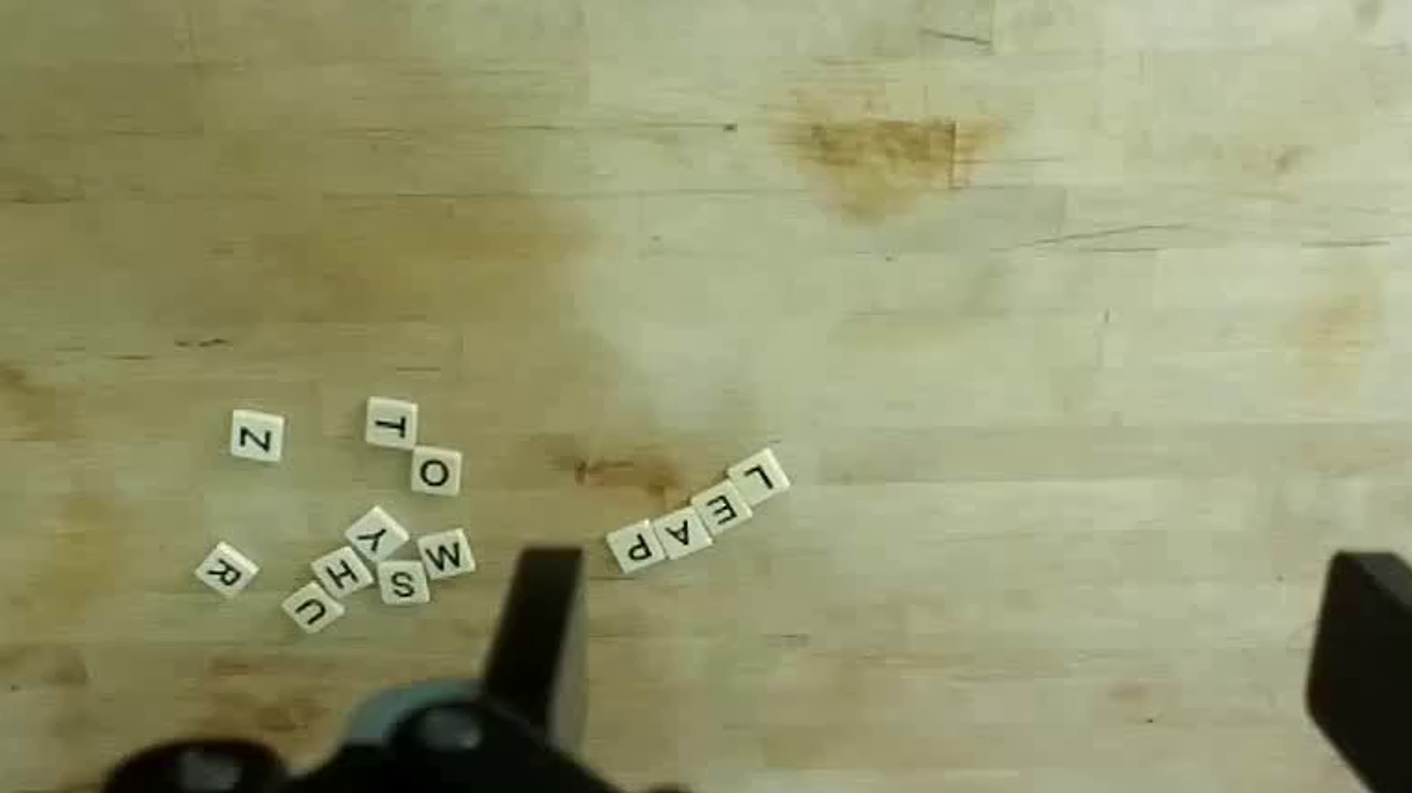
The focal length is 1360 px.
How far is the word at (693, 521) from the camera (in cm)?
54.5
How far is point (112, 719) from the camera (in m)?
0.58
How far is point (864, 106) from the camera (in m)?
0.47
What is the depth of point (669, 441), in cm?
52.1
